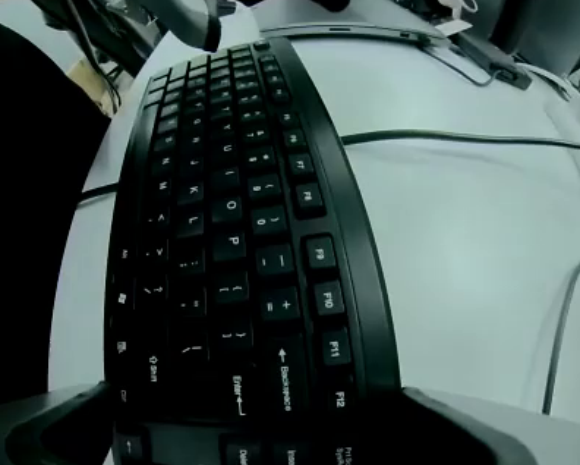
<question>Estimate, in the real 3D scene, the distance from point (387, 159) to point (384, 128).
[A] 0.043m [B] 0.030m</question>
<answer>[B]</answer>
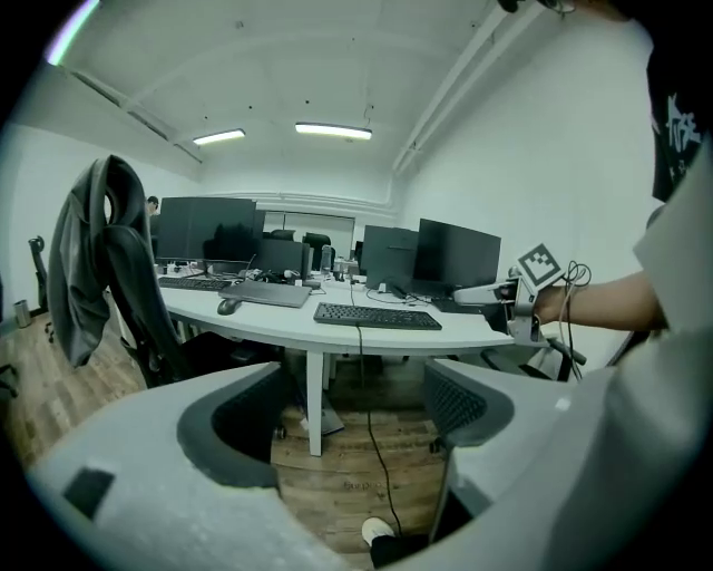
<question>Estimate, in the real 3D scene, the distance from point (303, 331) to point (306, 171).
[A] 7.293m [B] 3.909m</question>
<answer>[B]</answer>
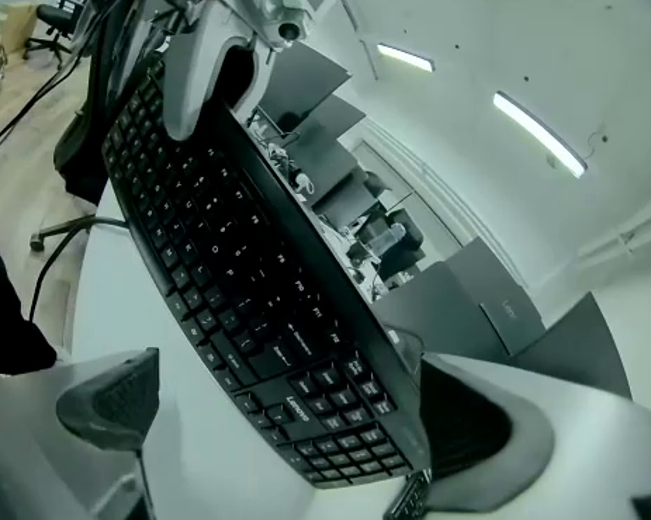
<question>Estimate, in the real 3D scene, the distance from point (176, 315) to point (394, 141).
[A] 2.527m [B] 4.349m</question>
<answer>[B]</answer>
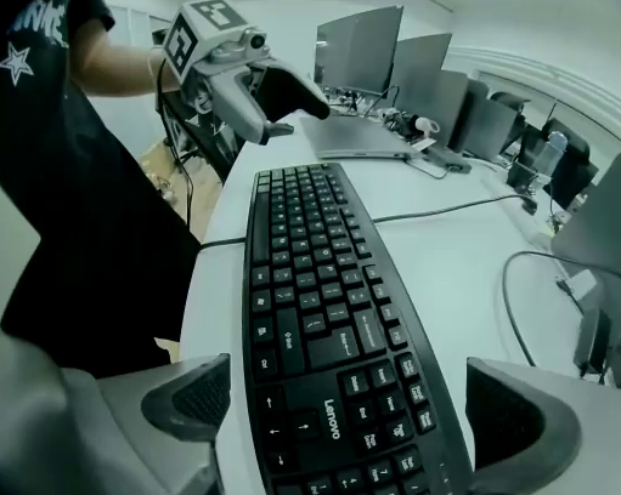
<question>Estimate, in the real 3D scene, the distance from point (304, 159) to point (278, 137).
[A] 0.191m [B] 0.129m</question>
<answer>[A]</answer>
